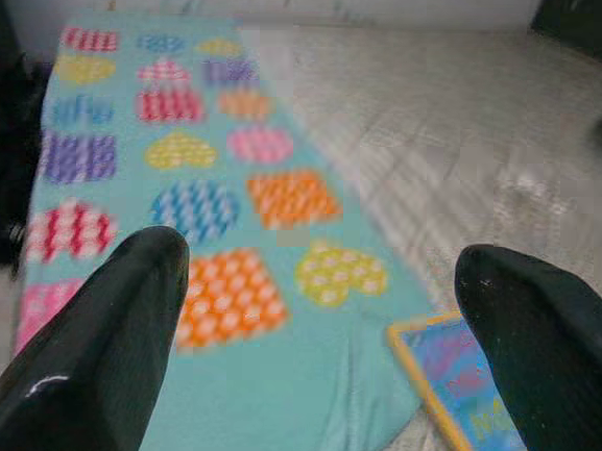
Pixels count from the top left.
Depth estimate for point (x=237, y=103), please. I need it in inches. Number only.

36.0

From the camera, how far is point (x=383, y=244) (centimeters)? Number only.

62.8

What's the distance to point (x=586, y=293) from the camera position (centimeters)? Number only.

7.2

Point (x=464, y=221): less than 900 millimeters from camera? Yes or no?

yes

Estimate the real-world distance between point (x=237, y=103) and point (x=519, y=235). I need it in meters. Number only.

0.609

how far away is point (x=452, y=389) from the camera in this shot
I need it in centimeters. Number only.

44.7

